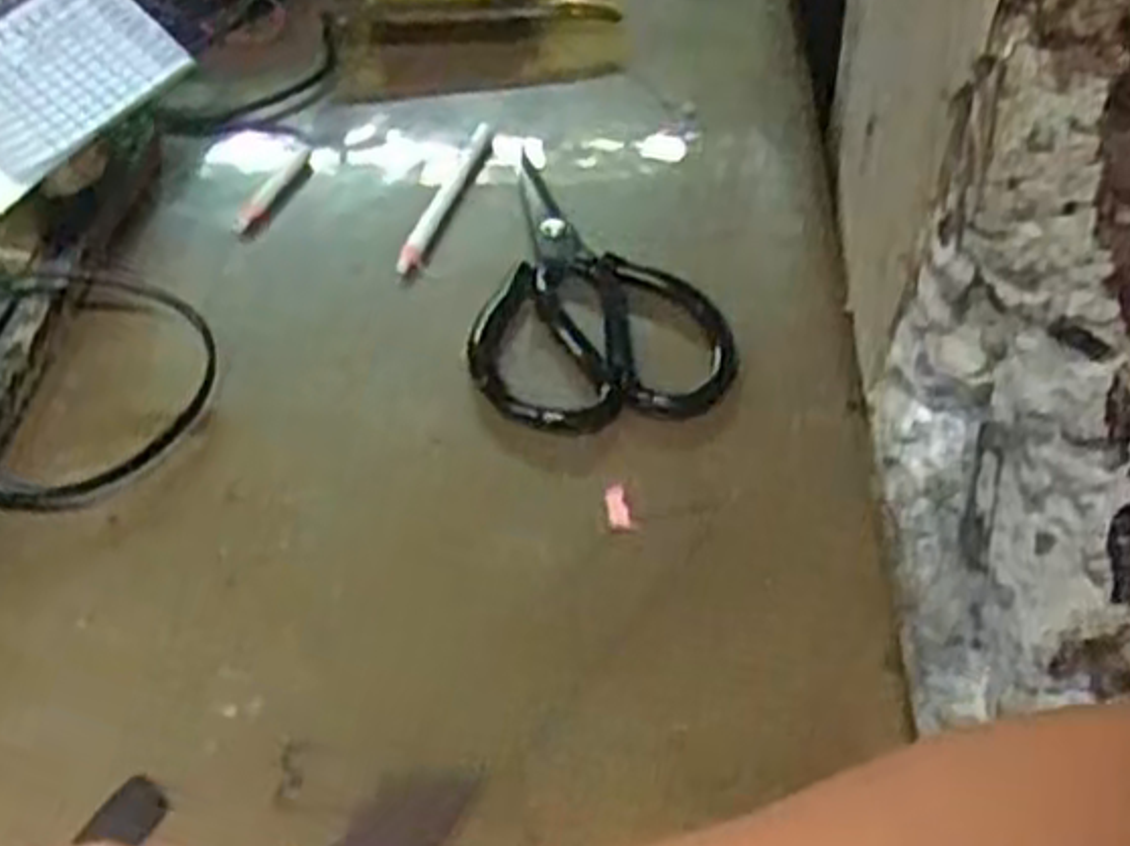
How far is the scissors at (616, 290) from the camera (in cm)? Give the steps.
Opposite edges: (521, 199), (738, 372)
Real span parallel to the image plane ≈ 11.6 cm
Span in the image = √((738 - 521)² + (372 - 199)²) = 278 px
Focal length ≈ 1450 px
Distance from the camera = focal length · real span / span in the image = 1450 · 11.6 / 278 = 60.5 cm
